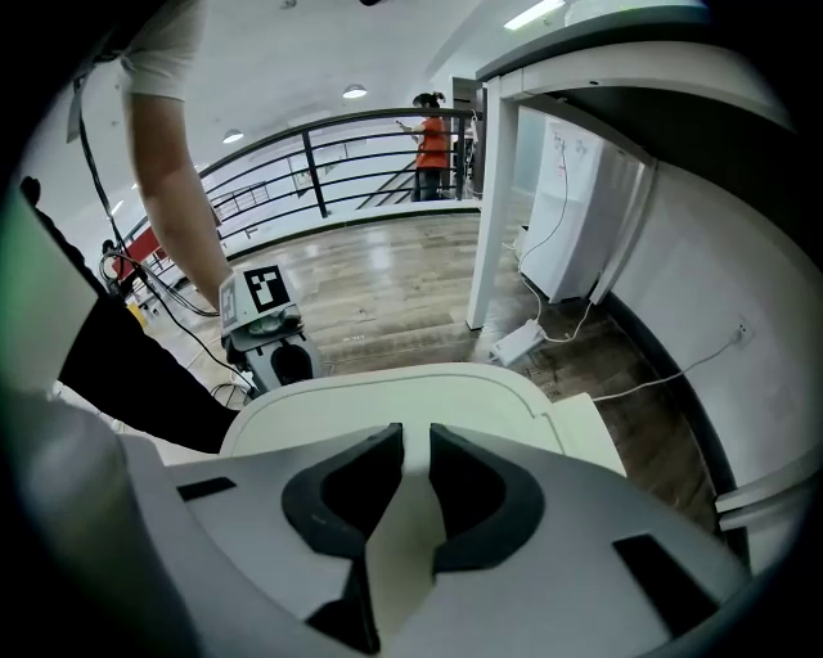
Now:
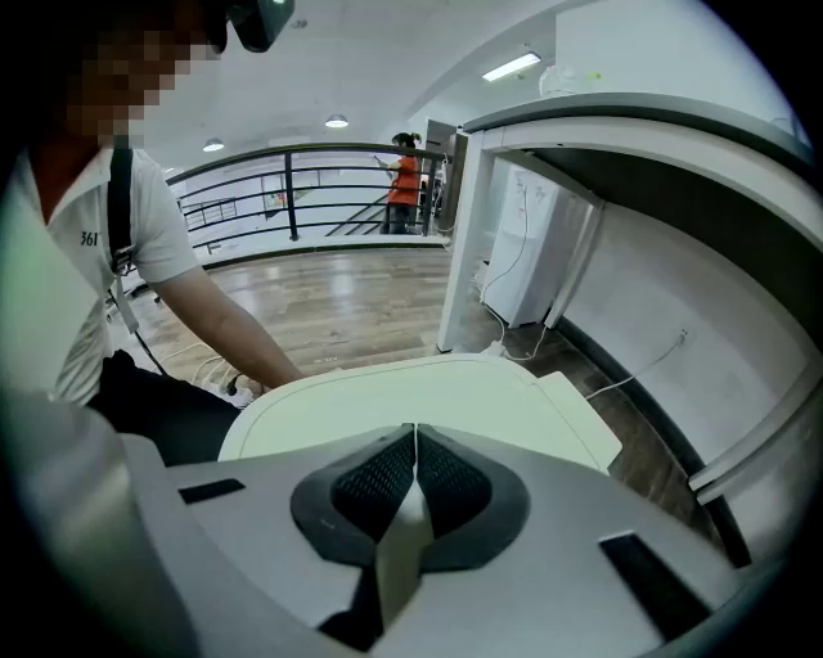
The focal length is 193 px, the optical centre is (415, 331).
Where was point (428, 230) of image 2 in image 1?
[463, 194]
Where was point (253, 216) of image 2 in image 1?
[286, 197]
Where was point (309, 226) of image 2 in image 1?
[340, 201]
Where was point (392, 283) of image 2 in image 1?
[423, 254]
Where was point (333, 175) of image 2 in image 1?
[359, 146]
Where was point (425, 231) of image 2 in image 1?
[459, 195]
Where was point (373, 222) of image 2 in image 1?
[404, 190]
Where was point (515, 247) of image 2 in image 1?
[555, 210]
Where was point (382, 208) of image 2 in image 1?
[412, 175]
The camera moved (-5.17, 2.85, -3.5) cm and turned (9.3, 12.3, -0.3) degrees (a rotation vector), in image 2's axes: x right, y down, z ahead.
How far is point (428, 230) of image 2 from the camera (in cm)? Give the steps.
Same point in image 1: (463, 194)
Lens distortion: too large to triangulate
Estimated depth: about 214.2 cm
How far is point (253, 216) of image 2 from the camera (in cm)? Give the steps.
Same point in image 1: (286, 197)
Lens distortion: too large to triangulate
Estimated depth: about 147.2 cm
